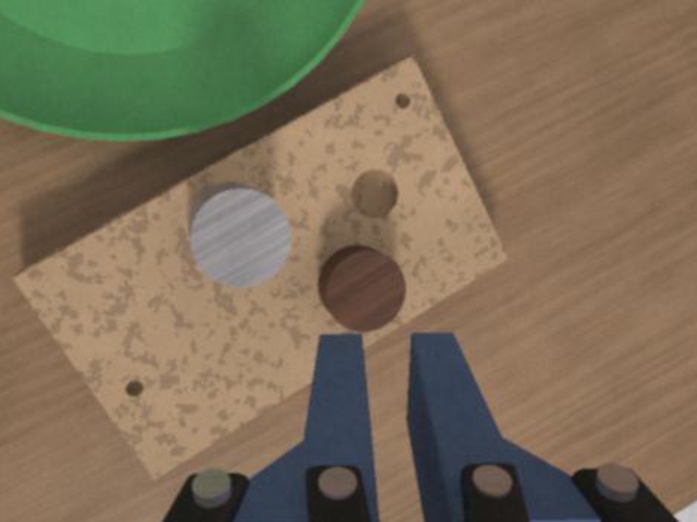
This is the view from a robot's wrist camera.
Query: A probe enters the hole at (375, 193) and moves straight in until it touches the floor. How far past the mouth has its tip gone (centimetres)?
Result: 0.6
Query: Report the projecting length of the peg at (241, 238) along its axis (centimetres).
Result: 3.1
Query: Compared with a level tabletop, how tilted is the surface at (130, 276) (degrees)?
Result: 0
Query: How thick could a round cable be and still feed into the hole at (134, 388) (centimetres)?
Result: 0.5
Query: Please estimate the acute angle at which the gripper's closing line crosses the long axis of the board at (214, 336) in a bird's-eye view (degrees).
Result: 28
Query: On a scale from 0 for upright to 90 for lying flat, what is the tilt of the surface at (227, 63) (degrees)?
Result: 64
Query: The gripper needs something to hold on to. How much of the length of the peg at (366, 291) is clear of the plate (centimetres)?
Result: 1.1
